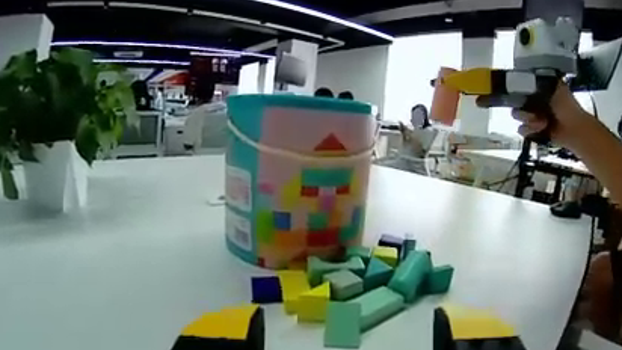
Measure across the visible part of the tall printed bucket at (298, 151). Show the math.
True size ≈ 17.2 cm
Opposite edges: (225, 180), (367, 182)
Size in the image = √((367 - 225)² + (182 - 180)²) = 142 px
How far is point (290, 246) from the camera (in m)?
0.355
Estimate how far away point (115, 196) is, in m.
0.544
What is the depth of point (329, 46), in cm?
642.2
